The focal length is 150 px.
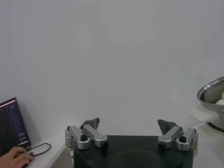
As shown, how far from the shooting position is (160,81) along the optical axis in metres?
0.69

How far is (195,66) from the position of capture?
66.4cm

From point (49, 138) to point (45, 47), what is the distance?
0.44 meters

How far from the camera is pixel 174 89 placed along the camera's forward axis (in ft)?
2.25

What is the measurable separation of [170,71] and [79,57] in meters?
0.43

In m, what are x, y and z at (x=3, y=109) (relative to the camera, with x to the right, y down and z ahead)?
(-0.529, 0.124, 0.768)

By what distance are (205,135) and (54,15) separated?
77.1 centimetres

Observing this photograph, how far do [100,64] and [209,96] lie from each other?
47.0 centimetres

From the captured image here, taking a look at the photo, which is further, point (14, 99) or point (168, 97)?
point (14, 99)

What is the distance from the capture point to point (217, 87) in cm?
48.9

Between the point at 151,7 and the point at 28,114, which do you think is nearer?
the point at 151,7

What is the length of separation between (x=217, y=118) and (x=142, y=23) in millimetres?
502

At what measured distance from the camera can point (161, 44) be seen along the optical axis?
0.68 m

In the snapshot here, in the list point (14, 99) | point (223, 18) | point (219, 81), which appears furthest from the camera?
point (14, 99)

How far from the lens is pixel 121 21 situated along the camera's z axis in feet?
2.25

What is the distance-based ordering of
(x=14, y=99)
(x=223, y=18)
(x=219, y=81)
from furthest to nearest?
(x=14, y=99), (x=223, y=18), (x=219, y=81)

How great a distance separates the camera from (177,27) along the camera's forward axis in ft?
2.16

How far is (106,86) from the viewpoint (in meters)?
0.72

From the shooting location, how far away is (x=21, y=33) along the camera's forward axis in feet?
2.47

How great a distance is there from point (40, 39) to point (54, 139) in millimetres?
470

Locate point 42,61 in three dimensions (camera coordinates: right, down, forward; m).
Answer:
(-0.336, -0.107, 0.753)

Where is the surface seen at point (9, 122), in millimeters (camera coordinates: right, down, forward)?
(-499, 188, 763)

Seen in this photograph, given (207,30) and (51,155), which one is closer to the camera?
(51,155)
